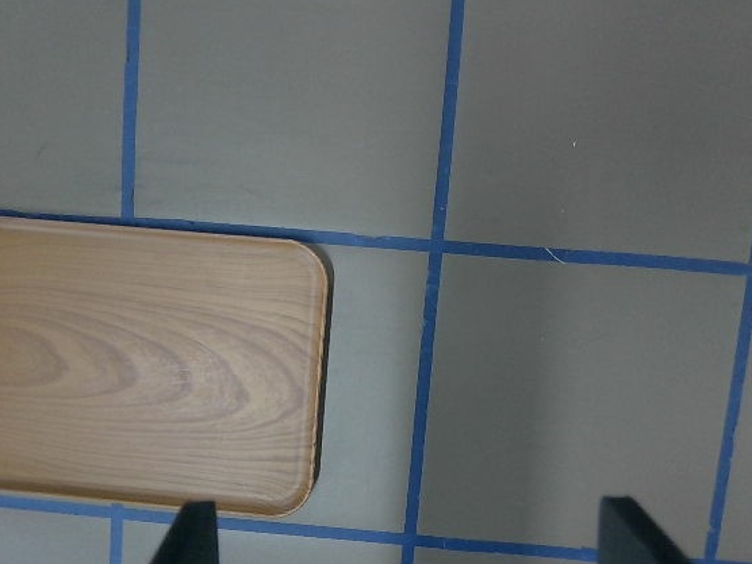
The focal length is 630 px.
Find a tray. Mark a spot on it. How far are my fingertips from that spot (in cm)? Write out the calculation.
Where the fingertips would meet: pixel (403, 515), depth ~ 16.0 cm
Tray: pixel (122, 363), depth ~ 50.4 cm
Forward = object depth - fingertip depth = 50.4 - 16.0 = 34.4 cm
Right of the fingertips ~ -19.9 cm
Down from the fingertips ~ 0.1 cm
Straight-line distance = sqrt(forward**2 + right**2 + down**2) = sqrt(34.4**2 + (-19.9)**2 + 0.1**2) = 39.7 cm
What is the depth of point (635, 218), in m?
0.48
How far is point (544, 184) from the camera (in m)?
0.48
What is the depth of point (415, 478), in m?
0.51
